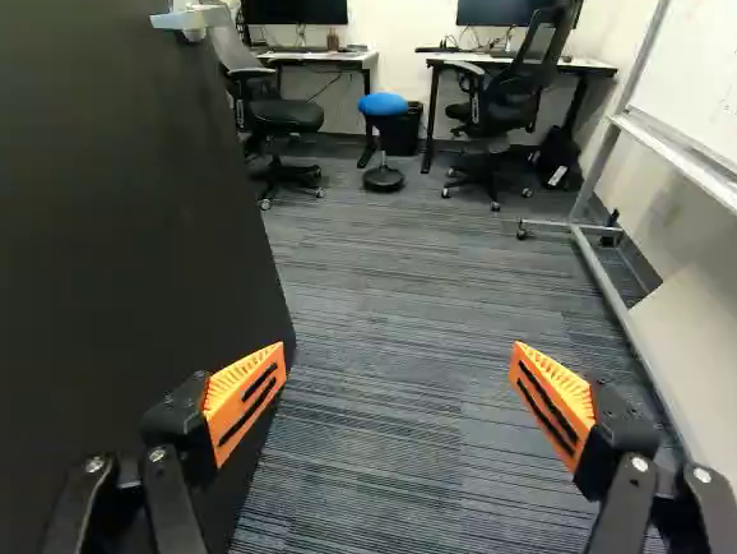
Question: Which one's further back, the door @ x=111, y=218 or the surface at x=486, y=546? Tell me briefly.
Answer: Probably the surface at x=486, y=546.

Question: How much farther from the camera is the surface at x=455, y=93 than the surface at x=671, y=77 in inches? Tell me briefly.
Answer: Approximately 62.3 inches.

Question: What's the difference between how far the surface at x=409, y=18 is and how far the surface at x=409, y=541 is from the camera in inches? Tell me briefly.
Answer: Around 63.6 inches deeper.

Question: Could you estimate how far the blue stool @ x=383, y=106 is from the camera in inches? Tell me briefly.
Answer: About 74.3 inches from the camera.

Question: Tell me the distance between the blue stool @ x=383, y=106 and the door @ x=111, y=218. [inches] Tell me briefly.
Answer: Straight line: 71.8 inches.

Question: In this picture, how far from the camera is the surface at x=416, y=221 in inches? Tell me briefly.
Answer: I'd estimate 76.0 inches.

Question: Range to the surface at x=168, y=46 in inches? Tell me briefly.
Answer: It's 19.0 inches away.

